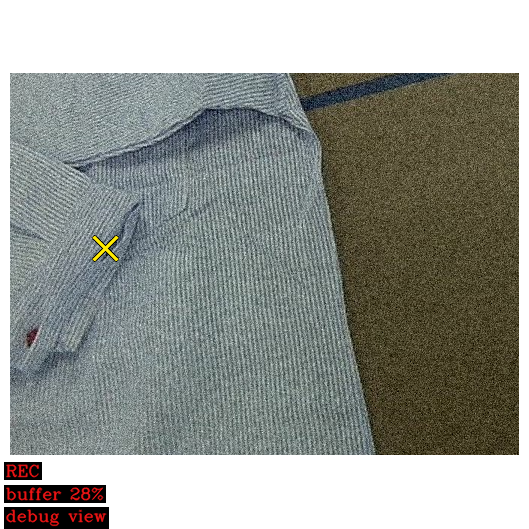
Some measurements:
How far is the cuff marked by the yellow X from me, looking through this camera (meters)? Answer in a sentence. The distance between the lens and the cuff marked by the yellow X is 0.397m.
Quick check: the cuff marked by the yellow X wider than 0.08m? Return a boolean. False
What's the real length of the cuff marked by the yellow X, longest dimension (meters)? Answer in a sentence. Based on the photo, the length of the cuff marked by the yellow X is estimated at 0.114m.
